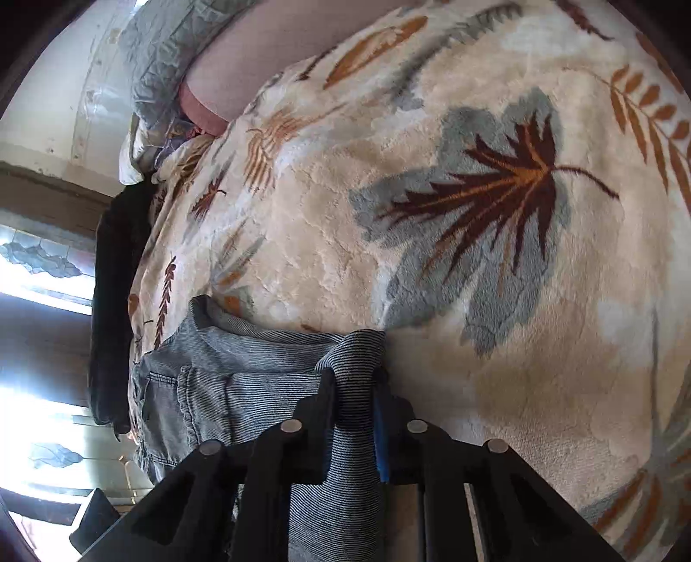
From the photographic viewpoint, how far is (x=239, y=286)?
225 mm

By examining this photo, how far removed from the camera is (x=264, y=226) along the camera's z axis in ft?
0.711

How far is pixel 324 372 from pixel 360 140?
0.148 meters

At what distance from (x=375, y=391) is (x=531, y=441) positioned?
0.230ft

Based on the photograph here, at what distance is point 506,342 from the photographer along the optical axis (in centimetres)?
9.5

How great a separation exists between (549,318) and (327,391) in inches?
3.76

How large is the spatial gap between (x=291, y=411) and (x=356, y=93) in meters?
0.255

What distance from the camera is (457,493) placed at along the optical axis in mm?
50

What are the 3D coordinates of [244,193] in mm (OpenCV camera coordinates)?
(-117, -124, 261)

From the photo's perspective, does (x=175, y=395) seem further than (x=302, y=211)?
Yes

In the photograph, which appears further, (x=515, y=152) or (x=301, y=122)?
(x=301, y=122)

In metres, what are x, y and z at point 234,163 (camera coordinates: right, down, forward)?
(-0.160, -0.197, 0.307)

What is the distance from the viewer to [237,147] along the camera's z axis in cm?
32.1

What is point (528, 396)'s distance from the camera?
3.32 inches

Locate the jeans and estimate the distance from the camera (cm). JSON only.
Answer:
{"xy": [354, 359], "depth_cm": 11.5}

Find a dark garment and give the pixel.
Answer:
(116, 281)

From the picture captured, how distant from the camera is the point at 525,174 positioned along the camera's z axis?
99 mm

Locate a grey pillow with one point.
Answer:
[172, 47]

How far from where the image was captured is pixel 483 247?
0.109 m
